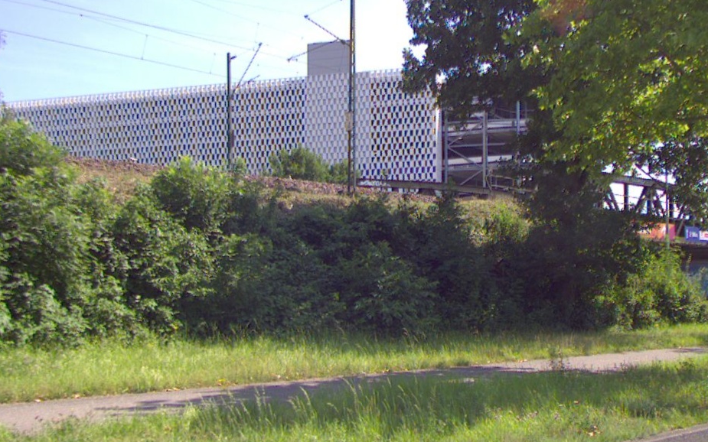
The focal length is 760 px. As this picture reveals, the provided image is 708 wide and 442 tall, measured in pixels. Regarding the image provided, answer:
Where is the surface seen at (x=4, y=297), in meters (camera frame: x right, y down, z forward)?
(-6.79, 1.44, 14.61)

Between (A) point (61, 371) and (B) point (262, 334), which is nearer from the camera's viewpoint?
(A) point (61, 371)

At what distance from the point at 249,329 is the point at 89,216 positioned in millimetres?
4530

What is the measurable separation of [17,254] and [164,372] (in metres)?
5.79

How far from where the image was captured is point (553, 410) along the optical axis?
8450 mm

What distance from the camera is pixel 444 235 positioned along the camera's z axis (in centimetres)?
2597

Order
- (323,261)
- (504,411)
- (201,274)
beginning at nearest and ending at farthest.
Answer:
(504,411), (201,274), (323,261)

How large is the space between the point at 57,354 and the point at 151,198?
792 centimetres

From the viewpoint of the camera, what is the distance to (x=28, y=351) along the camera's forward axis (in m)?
14.2

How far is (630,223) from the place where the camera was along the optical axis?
28.5 meters

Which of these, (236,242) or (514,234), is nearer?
(236,242)

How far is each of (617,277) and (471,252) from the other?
31.4ft

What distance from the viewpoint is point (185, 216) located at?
20592 millimetres

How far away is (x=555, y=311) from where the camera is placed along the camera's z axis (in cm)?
2683

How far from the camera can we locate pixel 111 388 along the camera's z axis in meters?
10.9

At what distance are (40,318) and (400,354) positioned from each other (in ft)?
24.6

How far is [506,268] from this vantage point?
30335 mm

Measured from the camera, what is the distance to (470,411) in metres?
8.04

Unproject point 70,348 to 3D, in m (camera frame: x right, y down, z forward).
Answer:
(-5.44, 2.35, 14.38)

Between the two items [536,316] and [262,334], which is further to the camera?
[536,316]

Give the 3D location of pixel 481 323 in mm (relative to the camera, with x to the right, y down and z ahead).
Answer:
(4188, 3268, 24867)

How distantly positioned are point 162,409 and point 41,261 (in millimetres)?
9060

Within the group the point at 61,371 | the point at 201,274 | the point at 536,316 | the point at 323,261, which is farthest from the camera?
the point at 536,316
